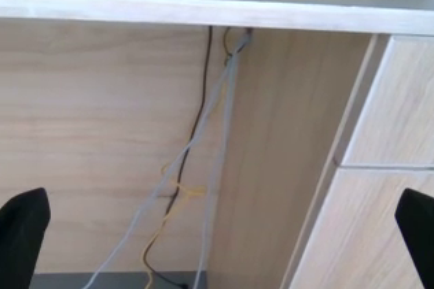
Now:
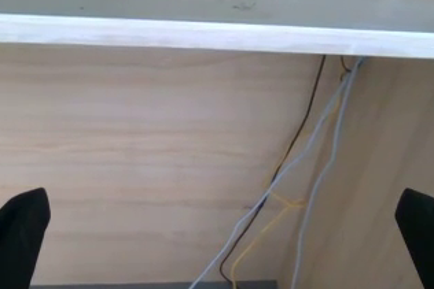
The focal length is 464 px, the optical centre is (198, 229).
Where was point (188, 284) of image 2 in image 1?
[116, 273]
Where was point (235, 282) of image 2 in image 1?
[163, 273]
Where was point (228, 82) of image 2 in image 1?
[118, 67]
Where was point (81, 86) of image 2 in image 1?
out of view
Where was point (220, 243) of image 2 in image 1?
[141, 232]
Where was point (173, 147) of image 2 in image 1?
[75, 133]
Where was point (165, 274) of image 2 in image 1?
[92, 263]
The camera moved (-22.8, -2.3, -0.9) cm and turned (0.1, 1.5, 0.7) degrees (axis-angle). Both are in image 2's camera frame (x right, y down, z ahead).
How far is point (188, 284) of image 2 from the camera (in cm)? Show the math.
Match in image 1: (116, 273)
Lens distortion: small
With the camera's turn undone = (116, 273) rotated by (-0.1, -1.5, -0.7) degrees = (104, 275)
Disparity in x = 104 - 188 = -84 px
Pixels from centre = 104 - 198 = -94 px
Depth = (focal length × move right - pixels from centre × move ahead) / disparity = (464 × (-22.8) - (-94) × (-0.9)) / (-84) = (-10579.2 - 84.6) / (-84) = -10663.8 / (-84) = 126.9 cm
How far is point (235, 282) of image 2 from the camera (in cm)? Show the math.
Match in image 1: (163, 273)
Lens distortion: small
With the camera's turn undone = (163, 273) rotated by (-0.1, -1.5, -0.7) degrees = (151, 274)
Disparity in x = 151 - 235 = -84 px
Pixels from centre = 151 - 198 = -47 px
Depth = (focal length × move right - pixels from centre × move ahead) / disparity = (464 × (-22.8) - (-47) × (-0.9)) / (-84) = (-10579.2 - 42.3) / (-84) = -10621.5 / (-84) = 126.4 cm
